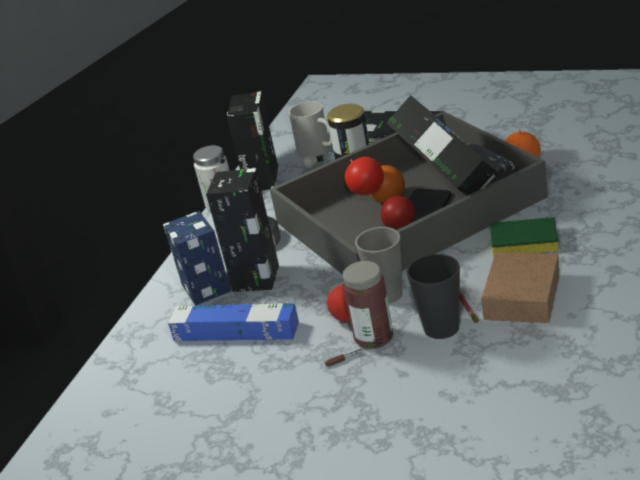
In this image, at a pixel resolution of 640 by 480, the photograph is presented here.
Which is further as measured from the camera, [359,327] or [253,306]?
[253,306]

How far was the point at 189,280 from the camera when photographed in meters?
1.784

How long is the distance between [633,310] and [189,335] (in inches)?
27.47

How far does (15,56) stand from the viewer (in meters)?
5.060

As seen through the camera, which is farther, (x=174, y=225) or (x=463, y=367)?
(x=174, y=225)

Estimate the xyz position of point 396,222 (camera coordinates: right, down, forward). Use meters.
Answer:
(0.133, -0.030, 1.840)

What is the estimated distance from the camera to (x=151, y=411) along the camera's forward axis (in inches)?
62.87

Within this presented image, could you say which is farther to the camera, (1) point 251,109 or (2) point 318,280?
(1) point 251,109

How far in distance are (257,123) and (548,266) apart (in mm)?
660

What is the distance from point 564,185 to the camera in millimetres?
1926

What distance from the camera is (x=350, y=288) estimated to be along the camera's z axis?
1.577 m

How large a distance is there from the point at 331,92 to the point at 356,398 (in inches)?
42.03

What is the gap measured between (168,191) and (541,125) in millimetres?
2293

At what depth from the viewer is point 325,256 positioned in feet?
6.058

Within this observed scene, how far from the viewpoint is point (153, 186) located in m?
4.231

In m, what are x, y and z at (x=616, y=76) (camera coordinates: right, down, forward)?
(0.631, -0.348, 2.254)

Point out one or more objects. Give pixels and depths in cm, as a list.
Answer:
- can [347,129]: 207.3 cm

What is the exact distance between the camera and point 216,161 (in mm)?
2009
